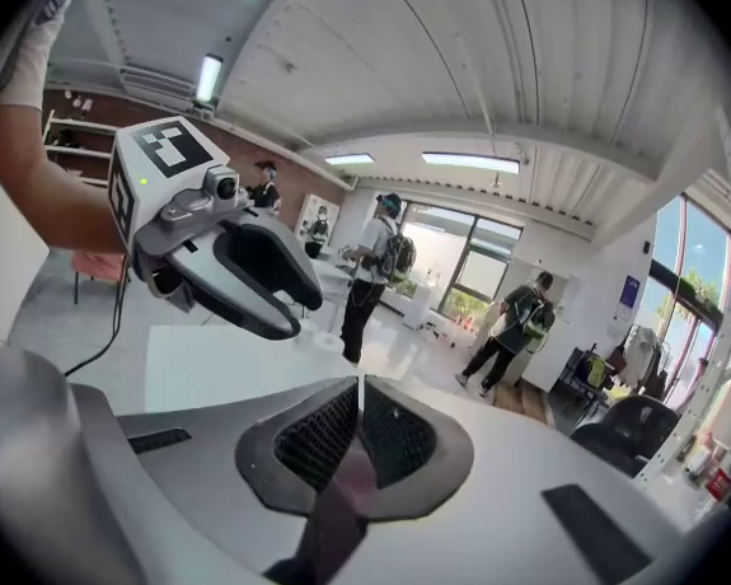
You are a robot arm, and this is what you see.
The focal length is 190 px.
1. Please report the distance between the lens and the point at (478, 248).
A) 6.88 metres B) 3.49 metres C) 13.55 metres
B)
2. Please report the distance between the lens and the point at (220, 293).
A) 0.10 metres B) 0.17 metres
A)
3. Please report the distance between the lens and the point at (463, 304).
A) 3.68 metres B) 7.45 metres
A)
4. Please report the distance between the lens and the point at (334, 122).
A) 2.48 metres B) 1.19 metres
A)
